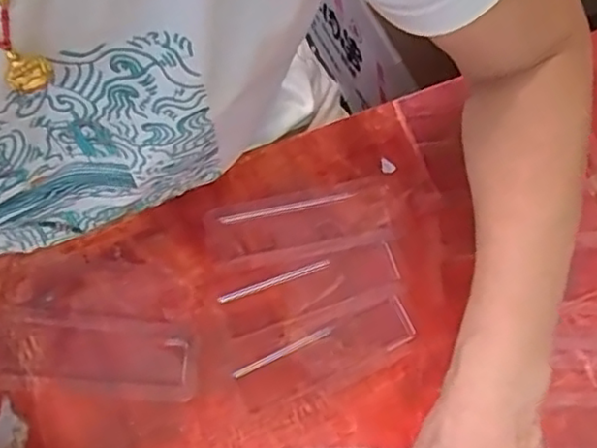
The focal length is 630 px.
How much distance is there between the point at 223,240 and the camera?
1.456 feet

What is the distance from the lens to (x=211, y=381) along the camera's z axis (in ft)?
1.399

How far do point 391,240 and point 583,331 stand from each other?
0.141 meters

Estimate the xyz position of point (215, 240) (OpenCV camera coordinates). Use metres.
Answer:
(-0.058, 0.012, 0.444)

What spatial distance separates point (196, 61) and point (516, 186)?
19.0 centimetres

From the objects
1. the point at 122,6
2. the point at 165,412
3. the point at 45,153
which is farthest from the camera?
the point at 165,412

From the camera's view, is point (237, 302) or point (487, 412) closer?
point (487, 412)

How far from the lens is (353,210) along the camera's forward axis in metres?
0.456

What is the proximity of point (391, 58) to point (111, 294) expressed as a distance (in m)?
0.606

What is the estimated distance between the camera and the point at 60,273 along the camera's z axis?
442mm

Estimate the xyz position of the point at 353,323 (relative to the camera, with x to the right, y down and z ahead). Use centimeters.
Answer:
(3.7, 6.8, 43.4)

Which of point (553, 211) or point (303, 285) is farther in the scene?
point (303, 285)

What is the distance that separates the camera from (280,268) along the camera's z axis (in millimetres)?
442

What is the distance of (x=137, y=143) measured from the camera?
1.069ft

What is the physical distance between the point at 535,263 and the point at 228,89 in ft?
0.618

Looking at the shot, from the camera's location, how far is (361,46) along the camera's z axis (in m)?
0.994

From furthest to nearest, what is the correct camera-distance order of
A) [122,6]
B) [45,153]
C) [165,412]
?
[165,412] > [45,153] > [122,6]

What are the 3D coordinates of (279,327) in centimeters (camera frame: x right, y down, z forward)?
(-1.3, 7.1, 43.5)

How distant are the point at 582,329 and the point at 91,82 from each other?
0.344 m

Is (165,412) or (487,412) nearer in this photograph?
(487,412)

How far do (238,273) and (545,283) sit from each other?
19.9 centimetres

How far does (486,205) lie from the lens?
1.196 feet

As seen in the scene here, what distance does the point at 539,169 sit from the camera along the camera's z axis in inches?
13.90
